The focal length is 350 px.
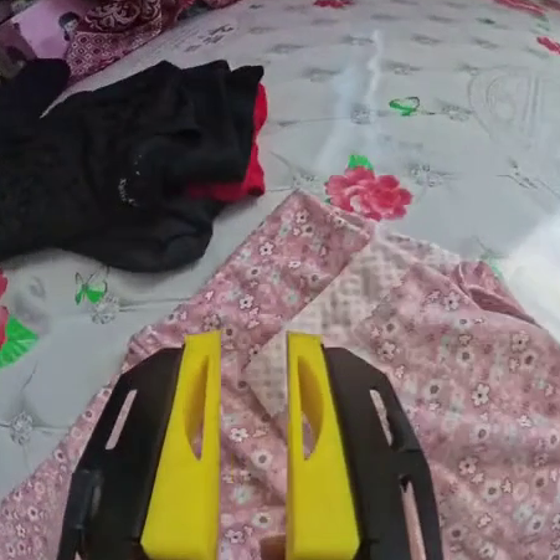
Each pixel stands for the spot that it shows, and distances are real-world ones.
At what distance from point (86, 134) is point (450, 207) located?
0.382 m

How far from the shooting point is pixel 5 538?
176 millimetres

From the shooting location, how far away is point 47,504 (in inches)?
7.55

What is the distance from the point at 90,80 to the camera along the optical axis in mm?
608

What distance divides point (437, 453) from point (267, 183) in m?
0.274

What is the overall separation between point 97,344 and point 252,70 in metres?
0.350

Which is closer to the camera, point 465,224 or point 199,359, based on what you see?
point 199,359

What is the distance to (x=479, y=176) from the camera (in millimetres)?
321

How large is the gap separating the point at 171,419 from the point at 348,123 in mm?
385

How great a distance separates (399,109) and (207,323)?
336 millimetres

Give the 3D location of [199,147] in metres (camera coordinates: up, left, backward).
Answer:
(0.124, 0.071, -0.310)

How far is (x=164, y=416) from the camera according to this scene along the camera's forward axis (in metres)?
0.078

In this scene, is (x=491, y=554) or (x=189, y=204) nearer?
(x=491, y=554)

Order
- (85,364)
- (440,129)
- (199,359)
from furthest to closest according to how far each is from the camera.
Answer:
(440,129) → (85,364) → (199,359)

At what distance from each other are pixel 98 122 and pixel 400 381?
398mm

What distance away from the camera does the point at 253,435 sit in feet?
0.662

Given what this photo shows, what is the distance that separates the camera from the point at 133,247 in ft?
0.994

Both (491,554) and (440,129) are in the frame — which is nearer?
(491,554)

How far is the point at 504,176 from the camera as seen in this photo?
1.049 ft

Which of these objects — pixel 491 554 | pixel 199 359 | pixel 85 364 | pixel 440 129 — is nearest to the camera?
pixel 199 359

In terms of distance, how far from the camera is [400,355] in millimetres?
208

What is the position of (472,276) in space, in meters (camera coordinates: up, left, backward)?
(0.006, -0.129, -0.219)

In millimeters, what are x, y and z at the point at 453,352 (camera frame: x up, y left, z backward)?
(-40, -108, -200)
